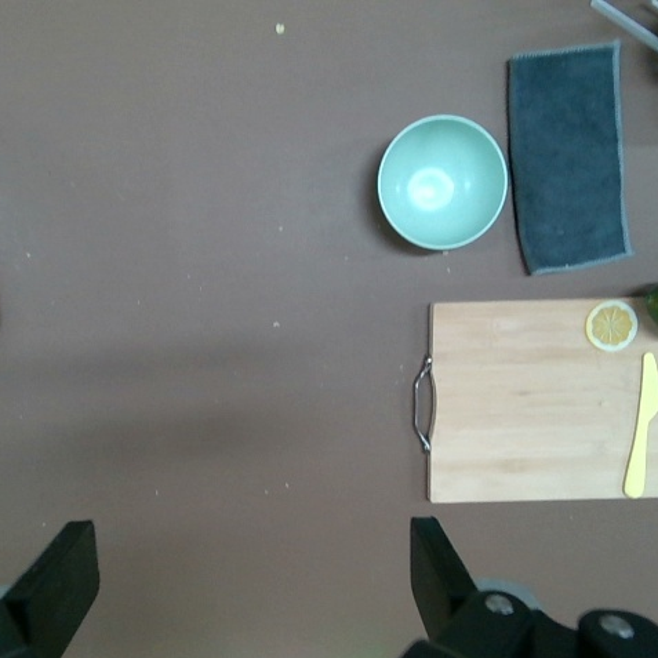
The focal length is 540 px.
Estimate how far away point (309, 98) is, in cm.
58.4
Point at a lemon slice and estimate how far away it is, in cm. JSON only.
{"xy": [610, 327], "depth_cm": 60.4}
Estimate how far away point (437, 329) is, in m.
0.608
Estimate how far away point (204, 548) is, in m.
0.649
